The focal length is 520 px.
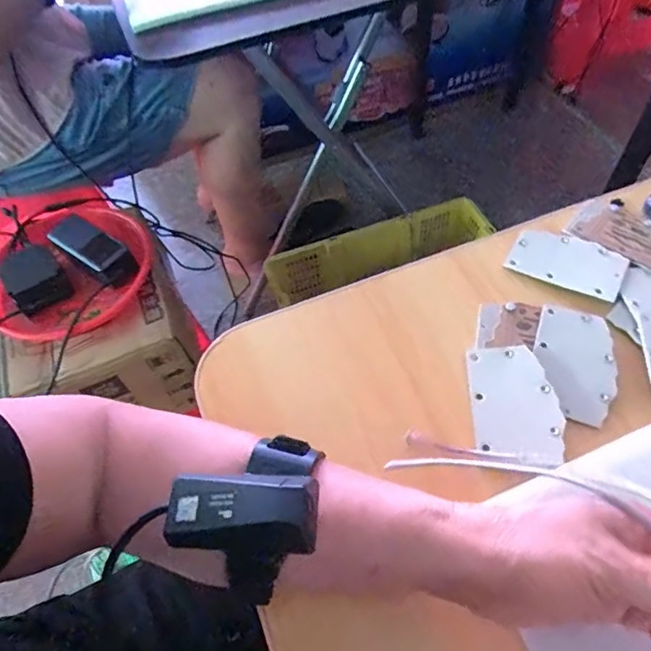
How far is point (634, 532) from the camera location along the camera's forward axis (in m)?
0.229

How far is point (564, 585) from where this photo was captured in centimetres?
22.5

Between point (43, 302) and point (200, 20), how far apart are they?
44.5 cm

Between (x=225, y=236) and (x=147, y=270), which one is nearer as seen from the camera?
(x=147, y=270)

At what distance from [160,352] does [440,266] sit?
1.422ft

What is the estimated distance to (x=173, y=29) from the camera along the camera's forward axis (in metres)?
0.707

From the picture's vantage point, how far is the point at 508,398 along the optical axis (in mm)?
350

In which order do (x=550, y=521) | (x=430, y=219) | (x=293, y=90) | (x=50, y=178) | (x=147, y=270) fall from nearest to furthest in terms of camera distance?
(x=550, y=521) < (x=147, y=270) < (x=50, y=178) < (x=293, y=90) < (x=430, y=219)

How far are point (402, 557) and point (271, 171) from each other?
1.113 metres

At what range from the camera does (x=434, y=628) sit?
32.0 cm

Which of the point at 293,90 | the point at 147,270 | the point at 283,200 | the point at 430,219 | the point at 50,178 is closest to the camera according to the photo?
the point at 147,270

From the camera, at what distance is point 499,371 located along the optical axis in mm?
362

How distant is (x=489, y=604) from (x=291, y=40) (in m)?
0.832

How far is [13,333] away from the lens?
0.682 metres

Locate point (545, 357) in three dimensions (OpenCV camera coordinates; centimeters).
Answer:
(15.6, 2.3, 36.6)

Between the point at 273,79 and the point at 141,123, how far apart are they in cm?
24.0

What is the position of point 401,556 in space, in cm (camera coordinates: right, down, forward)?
(3.8, 11.4, 25.3)

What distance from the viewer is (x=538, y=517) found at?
0.791ft

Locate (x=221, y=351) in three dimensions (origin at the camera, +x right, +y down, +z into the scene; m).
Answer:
(-0.080, 0.020, 0.396)

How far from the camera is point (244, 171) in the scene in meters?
1.196

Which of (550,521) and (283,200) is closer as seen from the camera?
(550,521)

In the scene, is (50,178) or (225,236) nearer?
(50,178)

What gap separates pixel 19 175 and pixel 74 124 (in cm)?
13.3
